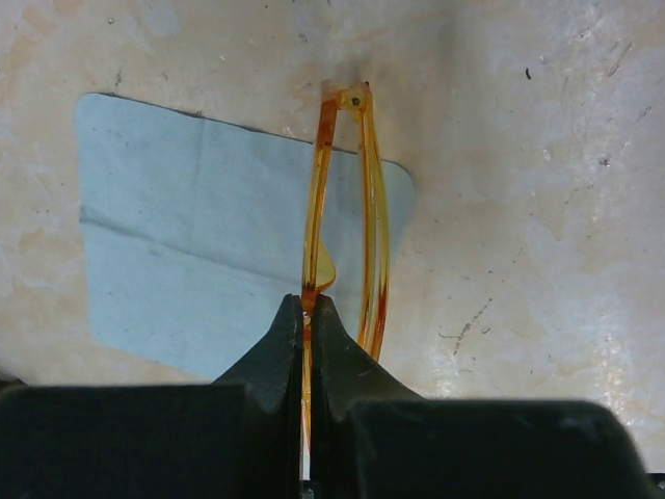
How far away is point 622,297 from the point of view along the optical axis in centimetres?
17.6

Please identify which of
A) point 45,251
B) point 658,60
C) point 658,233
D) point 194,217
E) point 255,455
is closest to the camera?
point 255,455

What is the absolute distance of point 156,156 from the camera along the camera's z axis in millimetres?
178

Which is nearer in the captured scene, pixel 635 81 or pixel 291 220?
pixel 635 81

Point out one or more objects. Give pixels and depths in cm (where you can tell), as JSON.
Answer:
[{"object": "amber sunglasses", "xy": [373, 240]}, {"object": "blue cloth", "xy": [184, 250], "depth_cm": 19.7}]

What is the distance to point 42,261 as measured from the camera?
0.214m

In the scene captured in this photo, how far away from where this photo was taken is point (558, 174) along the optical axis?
0.157 metres

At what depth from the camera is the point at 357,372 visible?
0.275ft

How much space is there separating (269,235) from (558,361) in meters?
0.133

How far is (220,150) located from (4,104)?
0.312 feet

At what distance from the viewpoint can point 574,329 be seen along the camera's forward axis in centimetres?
18.5

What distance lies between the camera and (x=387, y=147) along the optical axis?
162mm

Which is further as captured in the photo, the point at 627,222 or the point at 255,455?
the point at 627,222

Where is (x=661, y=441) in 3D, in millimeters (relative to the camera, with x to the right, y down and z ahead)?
(146, 85, 205)

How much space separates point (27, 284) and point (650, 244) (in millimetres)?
279

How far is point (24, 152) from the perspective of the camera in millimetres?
187

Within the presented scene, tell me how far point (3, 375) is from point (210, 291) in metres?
0.167

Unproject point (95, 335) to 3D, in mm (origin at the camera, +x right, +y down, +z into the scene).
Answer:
(-127, 46, 233)
